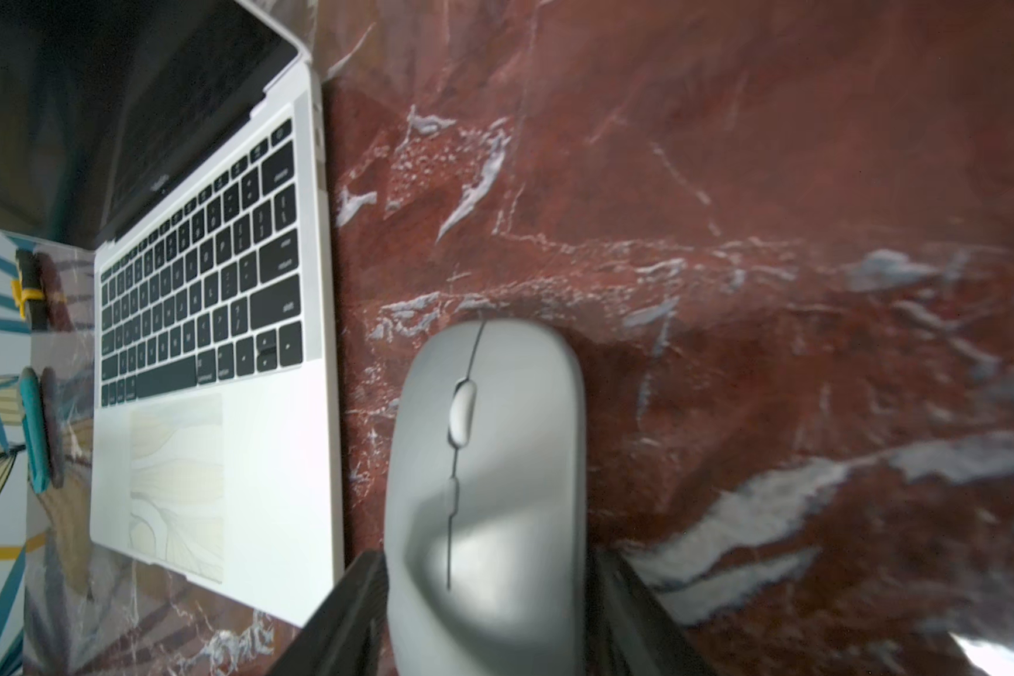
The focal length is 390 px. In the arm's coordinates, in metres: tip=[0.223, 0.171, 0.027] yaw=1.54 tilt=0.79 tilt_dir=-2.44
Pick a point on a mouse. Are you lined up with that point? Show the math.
Mouse: pixel (485, 463)
Spot straight below the gripper: (489, 571)
Offset right in the image ≈ 0.001 m
Offset up in the image ≈ 0.024 m
Image right, in the arm's axes = (cos(yaw), sin(yaw)) = (cos(1.54), sin(1.54)) = (0.031, 1.000)
Image up, in the arm's axes = (-sin(yaw), cos(yaw)) = (-1.000, 0.031)
Move = offset right · image right + offset up · image up = 0.001 · (0.031, 1.000) + 0.024 · (-1.000, 0.031) = (-0.024, 0.002) m
Goal = tip + move = (0.223, 0.171) + (-0.024, 0.002) = (0.199, 0.173) m
Distance to move = √((-0.024)² + 0.002²) = 0.024 m
Lined up (within 0.02 m)? 0.024 ≥ 0.02, so no
